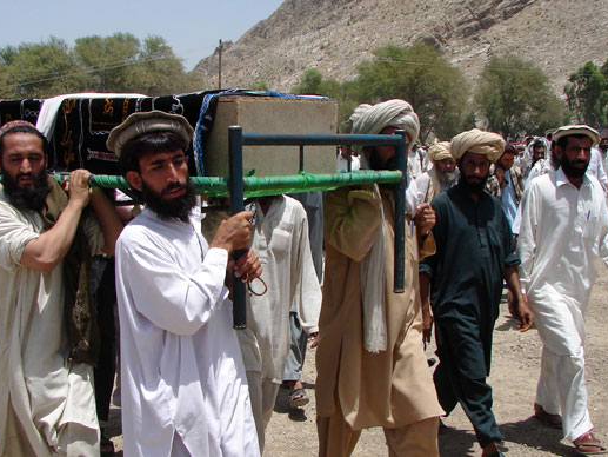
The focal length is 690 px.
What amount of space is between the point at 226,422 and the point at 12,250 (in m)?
1.17

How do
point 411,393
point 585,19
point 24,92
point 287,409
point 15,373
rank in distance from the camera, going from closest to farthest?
point 15,373, point 411,393, point 287,409, point 24,92, point 585,19

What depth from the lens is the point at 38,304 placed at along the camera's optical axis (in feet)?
9.87

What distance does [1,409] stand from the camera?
299 centimetres

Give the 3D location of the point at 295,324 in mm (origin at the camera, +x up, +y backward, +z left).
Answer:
(-724, -5246, 62)

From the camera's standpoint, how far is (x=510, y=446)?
4579 mm

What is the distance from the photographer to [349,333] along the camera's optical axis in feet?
11.6

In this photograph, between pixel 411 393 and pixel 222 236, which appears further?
pixel 411 393

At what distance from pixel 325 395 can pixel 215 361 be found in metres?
1.18

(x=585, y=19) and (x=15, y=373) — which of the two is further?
(x=585, y=19)

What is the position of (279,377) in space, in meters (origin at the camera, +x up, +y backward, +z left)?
(-0.75, -3.51, 0.13)

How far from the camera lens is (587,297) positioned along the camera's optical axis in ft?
15.3

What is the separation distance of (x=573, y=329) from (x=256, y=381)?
229 cm

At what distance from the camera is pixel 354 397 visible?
3.53 meters

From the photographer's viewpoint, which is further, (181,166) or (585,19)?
(585,19)

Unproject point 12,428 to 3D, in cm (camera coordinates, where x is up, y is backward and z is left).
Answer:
(-87, -300, 127)

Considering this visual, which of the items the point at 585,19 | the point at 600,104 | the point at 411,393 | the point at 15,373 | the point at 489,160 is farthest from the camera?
the point at 585,19

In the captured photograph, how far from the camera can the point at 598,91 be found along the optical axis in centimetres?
5864

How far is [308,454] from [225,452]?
82.0 inches

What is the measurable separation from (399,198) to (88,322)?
152 centimetres

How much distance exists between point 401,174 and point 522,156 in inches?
616

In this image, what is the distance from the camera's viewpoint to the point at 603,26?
73.5 m

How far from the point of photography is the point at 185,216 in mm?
2588
